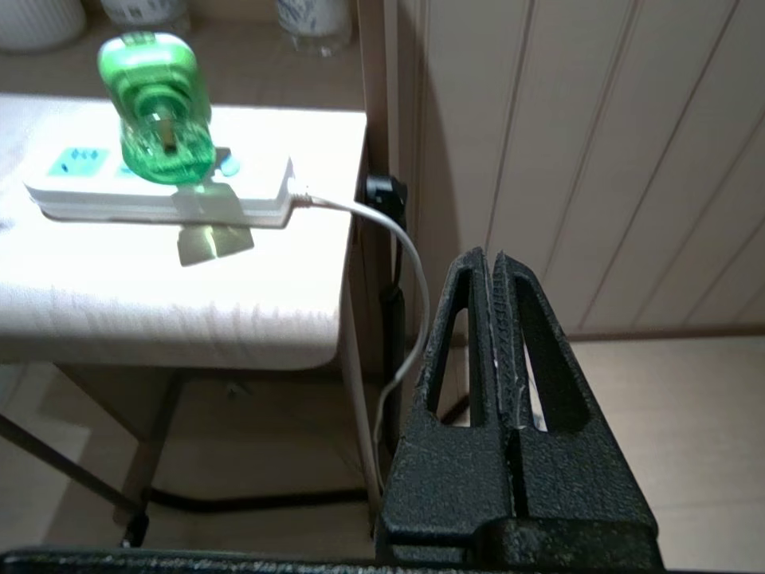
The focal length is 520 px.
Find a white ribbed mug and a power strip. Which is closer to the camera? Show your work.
White ribbed mug: pixel (17, 25), depth: about 46.1 cm
Power strip: pixel (84, 186), depth: about 33.2 cm
Comparison: 33.2 < 46.1
Closer to the camera: power strip
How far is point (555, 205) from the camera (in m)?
0.83
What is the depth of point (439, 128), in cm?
69.9
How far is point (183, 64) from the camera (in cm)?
28.4
